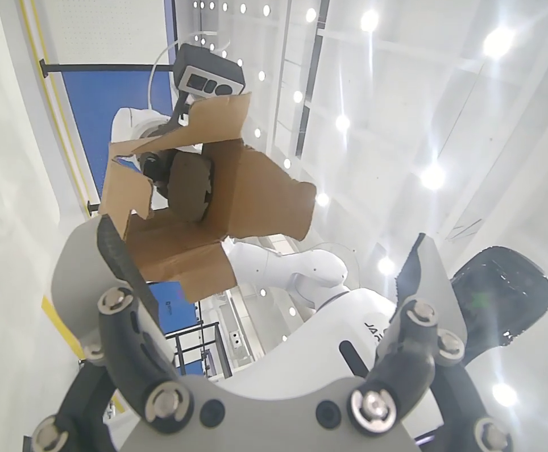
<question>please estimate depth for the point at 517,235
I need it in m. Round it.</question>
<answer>3.29 meters</answer>
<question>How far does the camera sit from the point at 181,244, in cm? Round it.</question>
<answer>19 centimeters</answer>
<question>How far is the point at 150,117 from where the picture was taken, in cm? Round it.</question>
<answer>36 centimeters</answer>
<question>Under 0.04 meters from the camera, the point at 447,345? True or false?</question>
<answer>false</answer>
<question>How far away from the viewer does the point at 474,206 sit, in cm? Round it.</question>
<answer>380 centimeters</answer>
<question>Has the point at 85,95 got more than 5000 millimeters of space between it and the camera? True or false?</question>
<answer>false</answer>
